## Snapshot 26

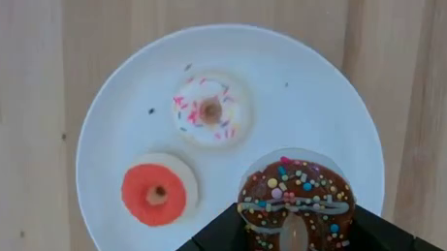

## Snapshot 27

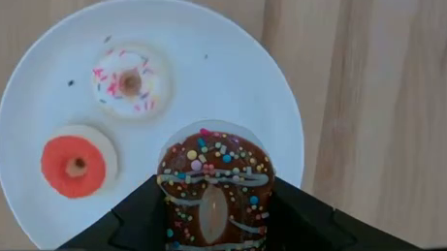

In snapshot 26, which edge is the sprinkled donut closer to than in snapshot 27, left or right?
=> right
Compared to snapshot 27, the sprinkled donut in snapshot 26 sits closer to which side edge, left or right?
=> right
